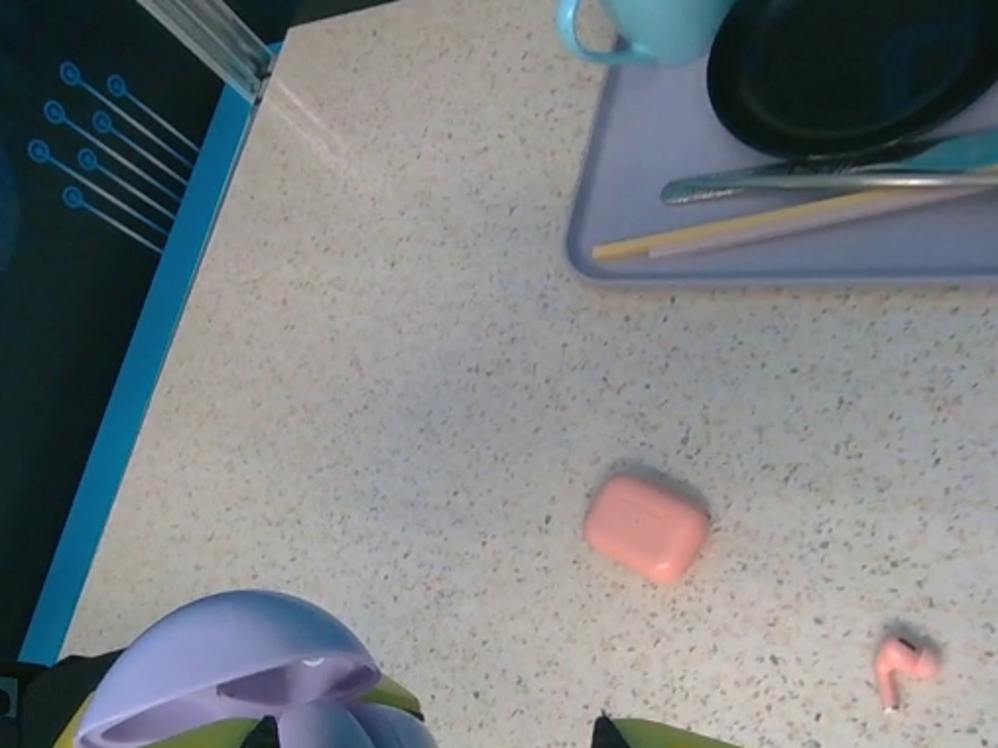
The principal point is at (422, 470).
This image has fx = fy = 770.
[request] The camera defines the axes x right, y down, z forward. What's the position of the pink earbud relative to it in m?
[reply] (0.202, 0.082, 0.318)
